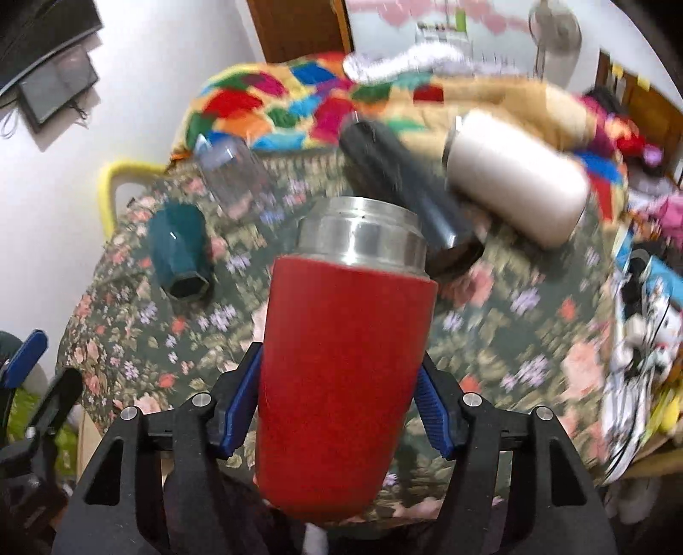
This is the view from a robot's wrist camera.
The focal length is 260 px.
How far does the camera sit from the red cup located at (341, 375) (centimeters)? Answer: 7.7 centimeters from the camera.
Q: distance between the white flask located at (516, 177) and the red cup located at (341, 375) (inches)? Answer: About 8.1 inches, straight-line.
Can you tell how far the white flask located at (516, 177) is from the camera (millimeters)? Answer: The camera is 165 millimeters from the white flask located at (516, 177).
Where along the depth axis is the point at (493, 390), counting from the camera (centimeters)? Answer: I'd estimate 15.3 centimeters.
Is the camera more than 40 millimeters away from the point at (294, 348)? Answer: yes
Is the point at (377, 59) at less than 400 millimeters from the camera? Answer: no
